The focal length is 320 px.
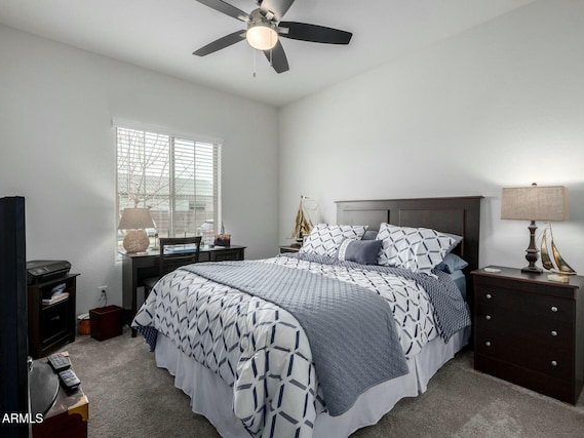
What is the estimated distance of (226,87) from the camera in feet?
14.2

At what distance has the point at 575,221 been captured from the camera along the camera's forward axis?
2.33m

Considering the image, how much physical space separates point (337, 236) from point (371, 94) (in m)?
1.80

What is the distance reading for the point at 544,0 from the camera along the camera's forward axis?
2.48 meters

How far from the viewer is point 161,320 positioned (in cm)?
238

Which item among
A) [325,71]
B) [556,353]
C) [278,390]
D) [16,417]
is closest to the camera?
[16,417]

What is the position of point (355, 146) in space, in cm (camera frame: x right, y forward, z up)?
(81, 398, 92)

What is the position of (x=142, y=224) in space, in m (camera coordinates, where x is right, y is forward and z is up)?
(-1.61, 3.45, -0.05)

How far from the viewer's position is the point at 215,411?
71.0 inches

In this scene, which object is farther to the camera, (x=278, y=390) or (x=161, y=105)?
(x=161, y=105)

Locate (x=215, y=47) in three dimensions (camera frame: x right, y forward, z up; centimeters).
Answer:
(-64, 265, 143)

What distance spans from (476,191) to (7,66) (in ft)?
14.7

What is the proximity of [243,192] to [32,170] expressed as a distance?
2.42 m

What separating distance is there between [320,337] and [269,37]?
6.81 feet

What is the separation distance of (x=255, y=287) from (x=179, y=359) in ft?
2.60

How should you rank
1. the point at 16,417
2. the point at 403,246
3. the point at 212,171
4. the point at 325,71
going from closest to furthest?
the point at 16,417
the point at 403,246
the point at 325,71
the point at 212,171

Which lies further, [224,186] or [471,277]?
[224,186]

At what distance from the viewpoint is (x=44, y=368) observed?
1.66 meters

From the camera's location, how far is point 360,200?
3885 mm

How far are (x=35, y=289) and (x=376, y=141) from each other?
364cm

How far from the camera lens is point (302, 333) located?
146 cm

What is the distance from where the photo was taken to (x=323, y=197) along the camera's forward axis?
4433 mm
